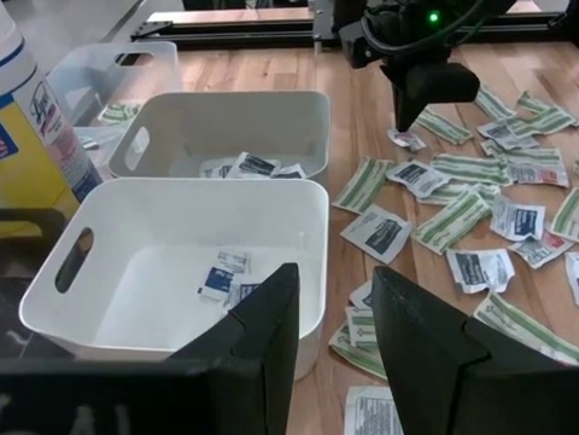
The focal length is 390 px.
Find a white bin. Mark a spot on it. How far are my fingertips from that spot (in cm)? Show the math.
Where the fingertips would meet: pixel (342, 289), depth ~ 11.0 cm
White bin: pixel (196, 127), depth ~ 44.4 cm
Ahead = object depth - fingertip depth = 44.4 - 11.0 = 33.4 cm
Right of the fingertips ~ -13.6 cm
Down from the fingertips ~ -12.5 cm
Total distance = sqrt(ahead**2 + right**2 + down**2) = sqrt(33.4**2 + (-13.6)**2 + (-12.5)**2) = 38.2 cm
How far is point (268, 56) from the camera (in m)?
0.649
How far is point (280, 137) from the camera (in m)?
0.445
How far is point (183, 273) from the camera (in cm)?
34.9
